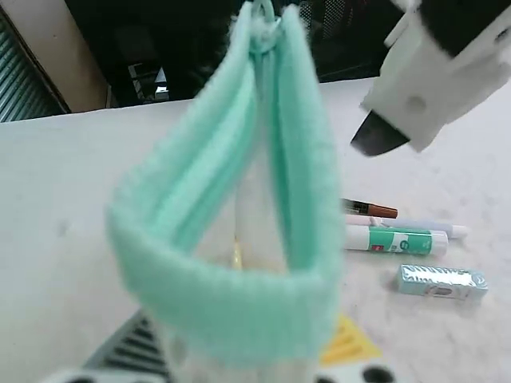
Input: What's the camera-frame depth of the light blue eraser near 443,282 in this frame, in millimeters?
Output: about 263mm
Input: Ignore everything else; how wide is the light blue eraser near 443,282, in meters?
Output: about 0.021m
